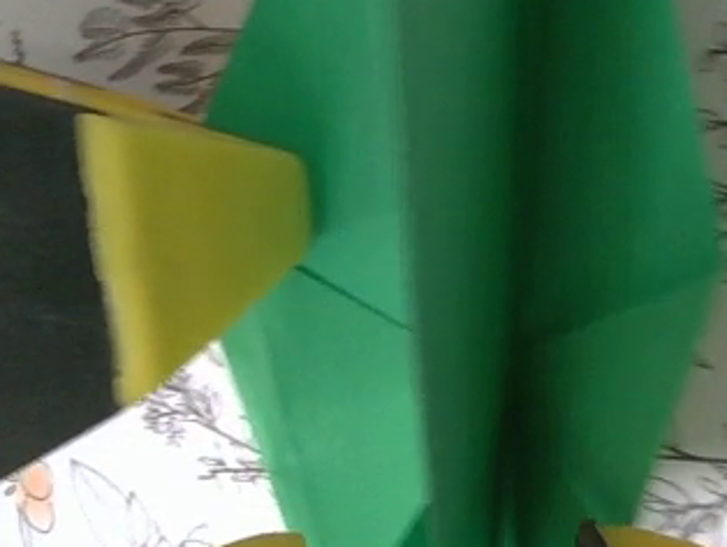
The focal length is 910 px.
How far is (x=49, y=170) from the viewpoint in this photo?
10.0cm

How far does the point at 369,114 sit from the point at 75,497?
11.2 centimetres

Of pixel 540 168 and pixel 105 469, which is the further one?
pixel 105 469

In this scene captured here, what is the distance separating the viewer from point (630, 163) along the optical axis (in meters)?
0.12

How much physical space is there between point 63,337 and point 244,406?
0.05 meters

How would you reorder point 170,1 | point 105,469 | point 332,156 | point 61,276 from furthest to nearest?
point 105,469, point 170,1, point 332,156, point 61,276

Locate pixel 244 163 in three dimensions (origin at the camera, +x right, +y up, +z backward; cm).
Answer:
(-1.5, 1.5, -12.0)

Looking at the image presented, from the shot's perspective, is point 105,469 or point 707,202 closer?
point 707,202

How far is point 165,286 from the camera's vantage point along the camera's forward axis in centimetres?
10.9

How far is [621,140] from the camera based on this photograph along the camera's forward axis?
0.379 feet

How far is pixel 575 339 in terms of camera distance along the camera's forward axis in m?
0.12

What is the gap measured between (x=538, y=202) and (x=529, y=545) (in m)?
0.05

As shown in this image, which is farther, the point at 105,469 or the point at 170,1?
the point at 105,469

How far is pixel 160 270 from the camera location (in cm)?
10.8

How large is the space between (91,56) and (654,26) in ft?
0.36

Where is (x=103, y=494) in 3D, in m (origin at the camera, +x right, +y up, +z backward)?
(-0.053, -0.045, -0.191)

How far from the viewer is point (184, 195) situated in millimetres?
111

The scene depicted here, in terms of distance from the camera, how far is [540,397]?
0.401 ft

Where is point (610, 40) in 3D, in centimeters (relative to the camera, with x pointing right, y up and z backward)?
(3.2, 3.1, -11.5)

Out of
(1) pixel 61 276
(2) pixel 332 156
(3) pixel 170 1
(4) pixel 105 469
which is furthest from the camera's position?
(4) pixel 105 469

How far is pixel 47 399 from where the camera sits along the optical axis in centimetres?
10.6

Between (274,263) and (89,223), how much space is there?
0.101 feet

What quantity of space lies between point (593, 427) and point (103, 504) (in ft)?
0.37
